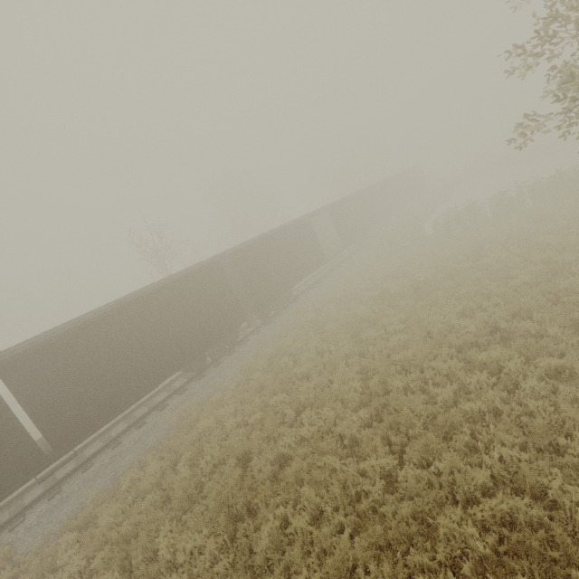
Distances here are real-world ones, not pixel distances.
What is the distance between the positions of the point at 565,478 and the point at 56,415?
1325cm

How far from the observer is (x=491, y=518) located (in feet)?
14.9

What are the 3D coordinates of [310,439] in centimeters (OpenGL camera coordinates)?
(58, -407, -787)

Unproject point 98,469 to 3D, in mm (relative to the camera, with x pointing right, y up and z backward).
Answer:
(-6800, -6382, -10289)

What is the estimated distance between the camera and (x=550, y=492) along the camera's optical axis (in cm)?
429

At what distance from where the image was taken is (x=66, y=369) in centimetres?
1004

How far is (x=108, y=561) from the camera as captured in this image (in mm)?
6973

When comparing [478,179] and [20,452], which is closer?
[20,452]

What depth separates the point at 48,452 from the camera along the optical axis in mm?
10031

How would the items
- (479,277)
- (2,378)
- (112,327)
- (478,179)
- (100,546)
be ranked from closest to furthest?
1. (100,546)
2. (2,378)
3. (112,327)
4. (479,277)
5. (478,179)

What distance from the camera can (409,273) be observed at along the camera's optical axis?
1559 cm

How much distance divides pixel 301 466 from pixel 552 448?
4.85 metres

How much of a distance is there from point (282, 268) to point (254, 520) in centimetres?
1381

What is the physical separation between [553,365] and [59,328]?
14964 millimetres

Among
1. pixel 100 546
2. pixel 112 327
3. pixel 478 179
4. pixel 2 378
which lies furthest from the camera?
pixel 478 179

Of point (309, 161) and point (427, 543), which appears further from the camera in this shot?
point (309, 161)

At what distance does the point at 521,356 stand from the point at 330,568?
5998mm

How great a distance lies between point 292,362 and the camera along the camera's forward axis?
1226 centimetres

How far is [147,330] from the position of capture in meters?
12.1

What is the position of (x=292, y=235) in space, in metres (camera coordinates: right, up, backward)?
(0.21, 3.65, -19.64)

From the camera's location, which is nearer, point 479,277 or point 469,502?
point 469,502

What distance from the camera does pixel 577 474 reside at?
4797mm
